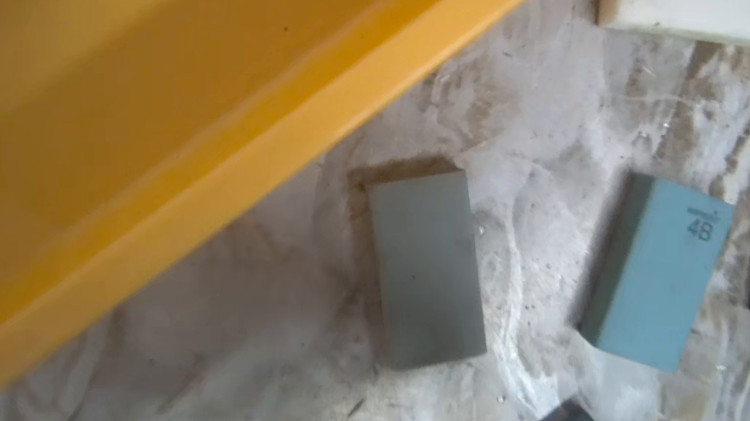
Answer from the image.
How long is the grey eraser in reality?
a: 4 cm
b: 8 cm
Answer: a
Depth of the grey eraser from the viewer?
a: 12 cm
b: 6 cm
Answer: a
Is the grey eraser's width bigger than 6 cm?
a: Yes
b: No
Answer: b
